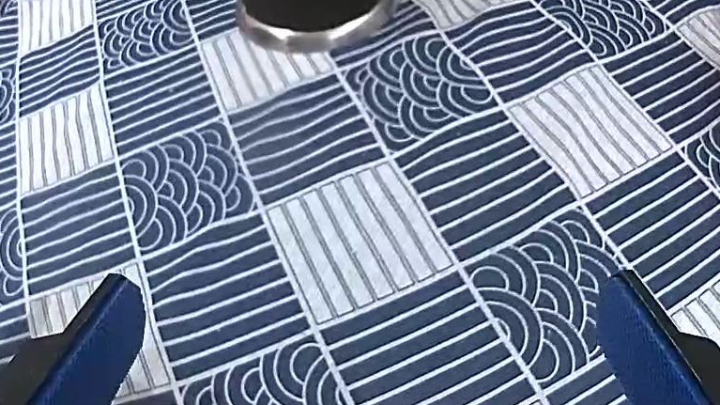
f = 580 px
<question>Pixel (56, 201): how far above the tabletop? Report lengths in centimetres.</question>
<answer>0.0 centimeters</answer>
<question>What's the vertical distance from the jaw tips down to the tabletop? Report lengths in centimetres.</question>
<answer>13.2 centimeters</answer>
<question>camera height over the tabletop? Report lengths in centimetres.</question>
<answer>25.5 centimeters</answer>
